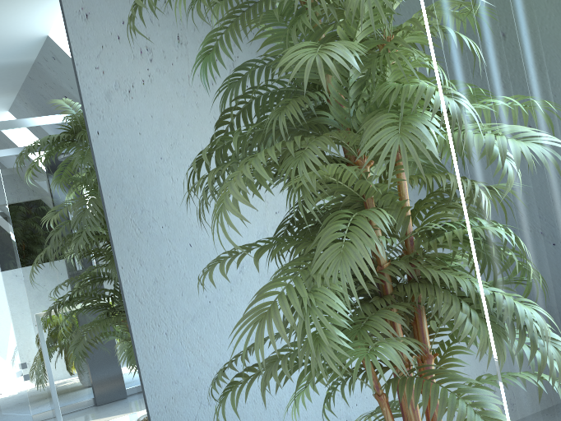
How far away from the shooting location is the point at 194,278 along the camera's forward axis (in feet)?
8.85

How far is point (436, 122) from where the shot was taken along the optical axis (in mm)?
1467

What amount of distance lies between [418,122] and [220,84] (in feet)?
4.99

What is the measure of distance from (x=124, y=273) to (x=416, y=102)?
147 centimetres

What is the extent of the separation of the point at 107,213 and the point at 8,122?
1.49 feet

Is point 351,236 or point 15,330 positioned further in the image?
point 15,330

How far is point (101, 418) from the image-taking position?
2.49m

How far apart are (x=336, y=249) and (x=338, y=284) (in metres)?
0.07

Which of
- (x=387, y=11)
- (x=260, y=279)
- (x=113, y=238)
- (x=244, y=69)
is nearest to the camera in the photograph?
(x=387, y=11)

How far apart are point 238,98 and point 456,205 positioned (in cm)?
62

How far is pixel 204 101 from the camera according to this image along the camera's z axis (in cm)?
280

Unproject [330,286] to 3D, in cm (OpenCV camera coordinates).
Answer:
(10, 16, 151)

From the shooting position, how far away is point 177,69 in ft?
9.08

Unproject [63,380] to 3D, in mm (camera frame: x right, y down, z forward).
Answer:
(-746, 585, 2444)

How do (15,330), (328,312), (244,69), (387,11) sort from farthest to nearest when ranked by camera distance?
(15,330) > (244,69) > (387,11) > (328,312)

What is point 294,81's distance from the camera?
1.87m

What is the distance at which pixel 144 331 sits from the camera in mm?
2582

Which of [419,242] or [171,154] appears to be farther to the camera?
[171,154]

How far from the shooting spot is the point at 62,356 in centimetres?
245

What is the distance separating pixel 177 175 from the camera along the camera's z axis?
2716 millimetres

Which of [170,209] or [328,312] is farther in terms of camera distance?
[170,209]

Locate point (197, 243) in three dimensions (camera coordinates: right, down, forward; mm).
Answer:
(-313, 125, 2719)

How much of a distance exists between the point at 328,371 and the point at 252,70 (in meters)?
0.86
